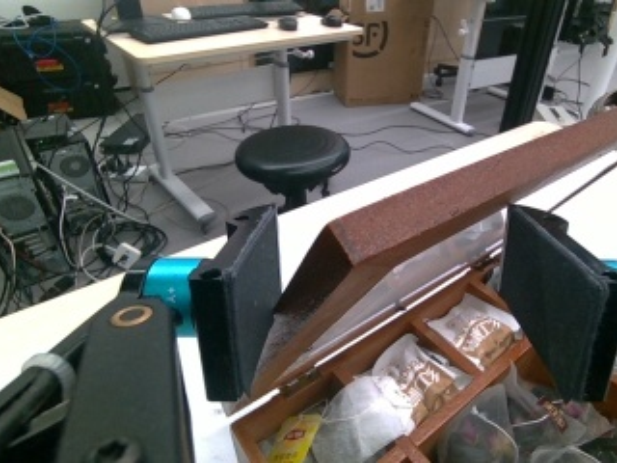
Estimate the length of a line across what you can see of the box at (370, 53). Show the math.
Physical span ≈ 56.7 cm
Endpoints: (336, 53), (425, 53)
Span in the image = 425 - 336 = 89 px
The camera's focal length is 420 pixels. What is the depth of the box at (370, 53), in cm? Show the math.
Depth = focal length * physical span / span in the image = 420 * 56.7 / 89 = 267.6 cm
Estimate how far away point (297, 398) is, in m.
0.234
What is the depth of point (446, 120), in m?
2.448
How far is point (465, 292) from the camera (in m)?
0.307
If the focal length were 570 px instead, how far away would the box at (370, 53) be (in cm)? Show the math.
Depth = focal length * physical span / span in the image = 570 * 56.7 / 89 = 363.1 cm
